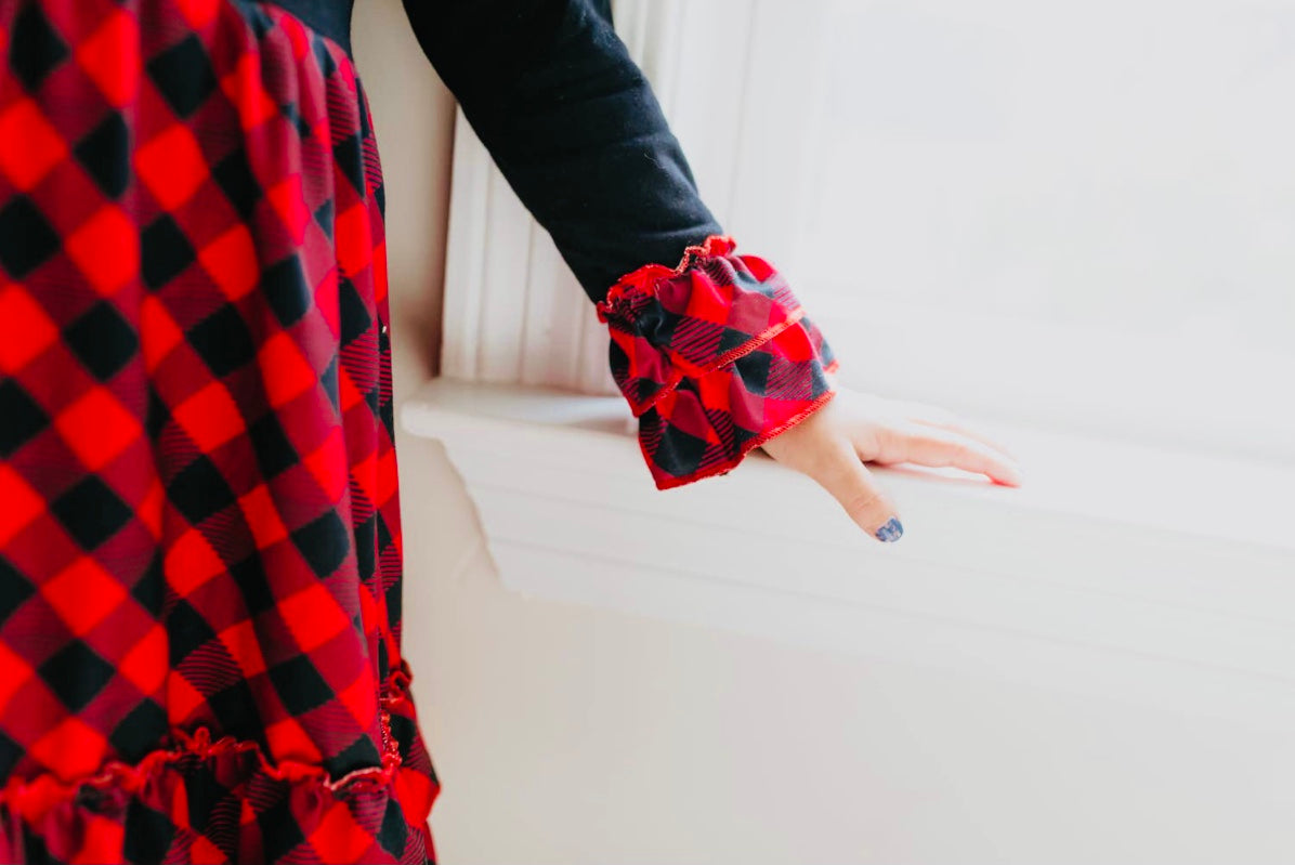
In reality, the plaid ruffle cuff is 92mm wide.
